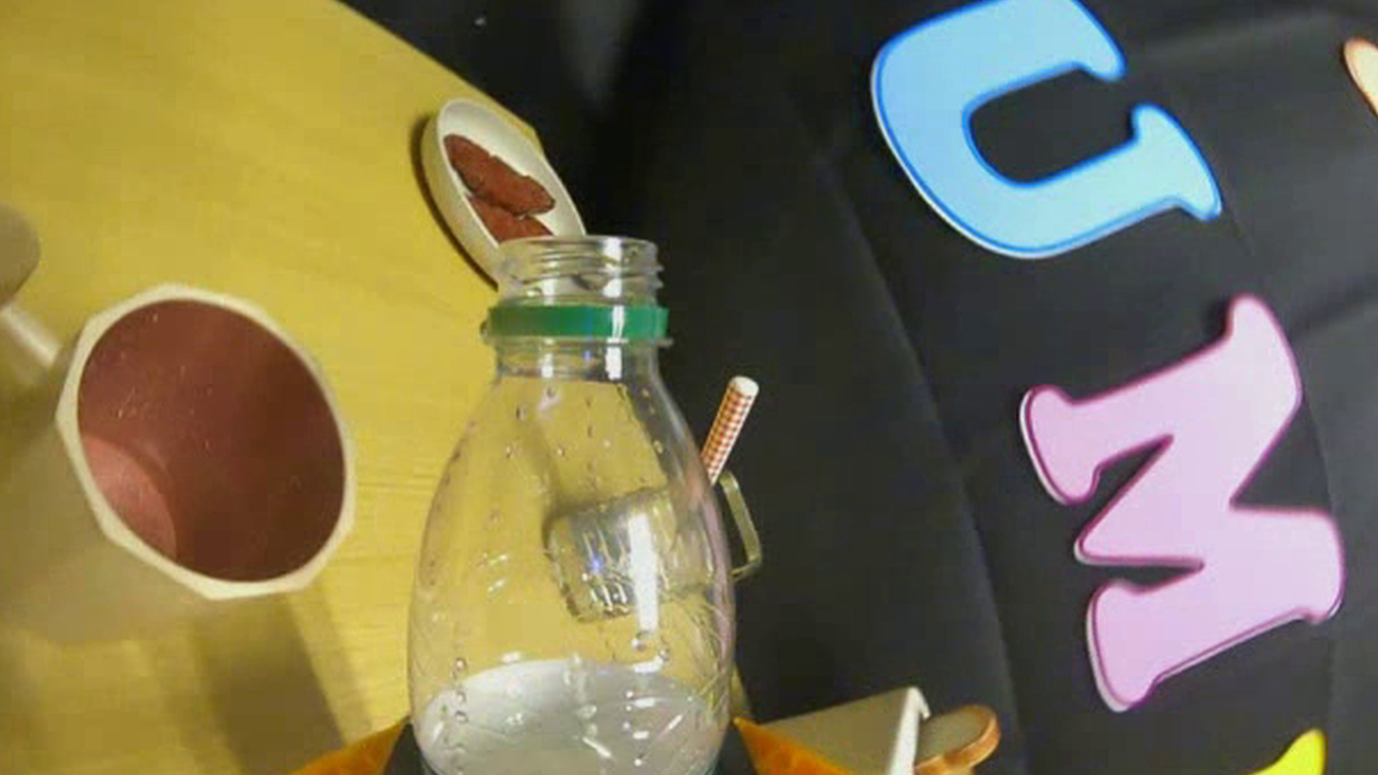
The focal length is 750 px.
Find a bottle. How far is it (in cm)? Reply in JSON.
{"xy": [574, 565], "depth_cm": 10.9}
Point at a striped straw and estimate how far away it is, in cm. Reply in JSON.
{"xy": [736, 394], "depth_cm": 36.4}
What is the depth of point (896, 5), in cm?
62.0
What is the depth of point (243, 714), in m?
0.215
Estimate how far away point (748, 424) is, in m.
0.702
